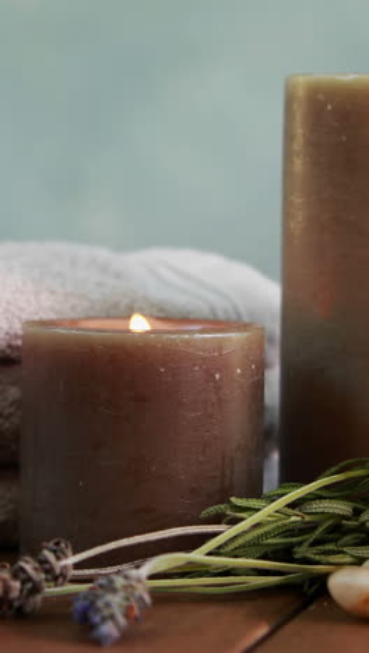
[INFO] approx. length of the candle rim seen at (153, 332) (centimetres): 7.7
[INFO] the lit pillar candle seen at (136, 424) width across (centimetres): 8.0
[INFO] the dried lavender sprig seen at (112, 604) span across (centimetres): 1.9
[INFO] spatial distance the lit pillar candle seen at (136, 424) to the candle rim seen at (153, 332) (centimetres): 2.9
